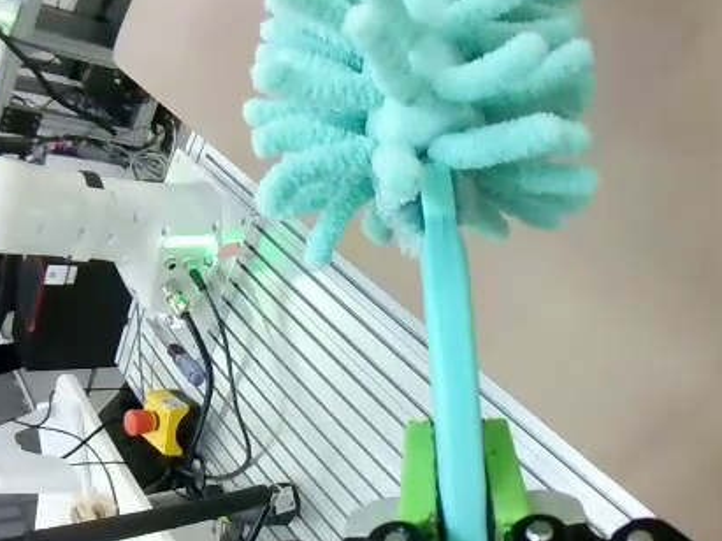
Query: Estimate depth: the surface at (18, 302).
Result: 2.188 m
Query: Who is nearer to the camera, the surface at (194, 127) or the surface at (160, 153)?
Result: the surface at (194, 127)
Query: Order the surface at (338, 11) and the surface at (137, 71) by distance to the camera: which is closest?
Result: the surface at (338, 11)
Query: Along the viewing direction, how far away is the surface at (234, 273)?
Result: 0.851 m
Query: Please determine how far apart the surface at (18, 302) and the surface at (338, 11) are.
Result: 2.428 m
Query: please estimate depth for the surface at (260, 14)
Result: 0.634 m
